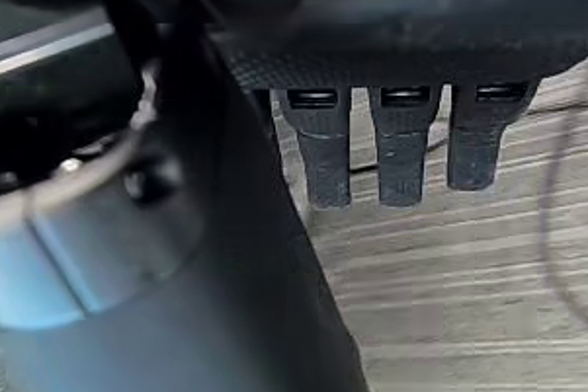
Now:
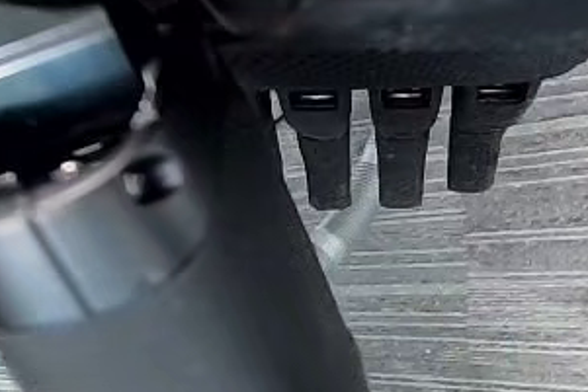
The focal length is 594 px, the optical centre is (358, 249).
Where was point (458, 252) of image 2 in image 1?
hidden
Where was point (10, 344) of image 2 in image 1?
on the gripper
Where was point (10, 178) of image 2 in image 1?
on the gripper
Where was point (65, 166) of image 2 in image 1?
on the gripper
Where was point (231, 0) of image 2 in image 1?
on the gripper
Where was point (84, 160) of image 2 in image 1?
on the gripper
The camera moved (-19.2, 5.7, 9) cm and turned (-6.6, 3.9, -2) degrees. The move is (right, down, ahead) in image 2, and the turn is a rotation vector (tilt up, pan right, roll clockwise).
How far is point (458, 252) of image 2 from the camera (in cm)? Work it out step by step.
Same point in image 1: hidden, so can't triangulate
Depth: about 66.1 cm
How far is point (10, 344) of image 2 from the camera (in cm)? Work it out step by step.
Same point in image 1: it moves with the camera, so can't triangulate
Depth: about 4.9 cm
